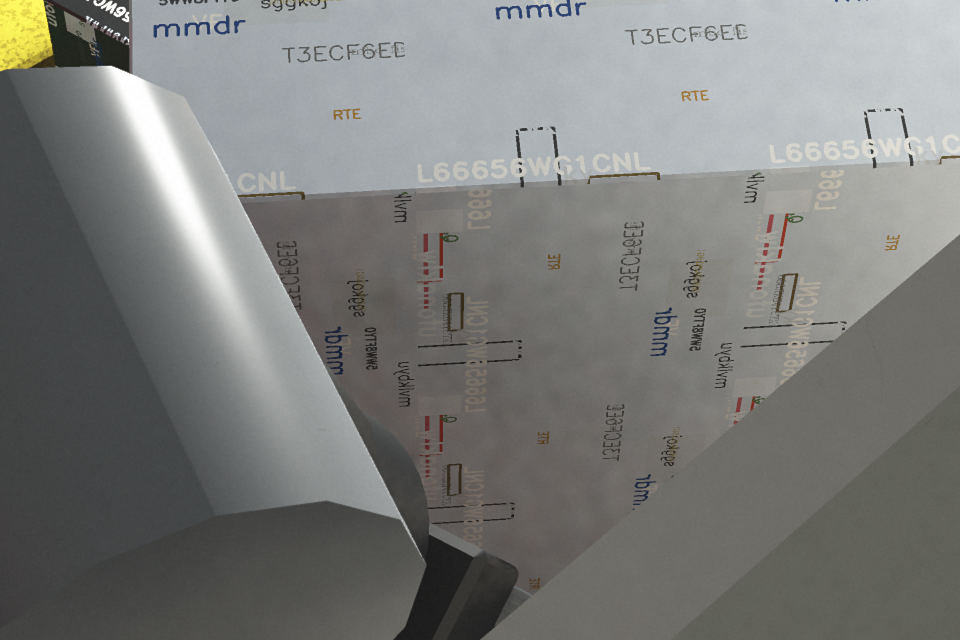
Operator: Tell me if the spot at pixel [465, 184] is beyond 50 inches from the camera.
Robot: nope
Operator: Depth difference? the spot at pixel [526, 520] vs. the spot at pixel [910, 235]. Give it in inches. No need to be exact. Don't use digits.
Robot: four inches
Operator: Is the spot at pixel [375, 314] or is the spot at pixel [791, 464] the farther one from the camera?
Robot: the spot at pixel [375, 314]
Operator: If you stretched a string from the spot at pixel [910, 235] straight to the spot at pixel [526, 520], how long would it be (inches)? No need to be exact. Don't use digits.
Robot: six inches
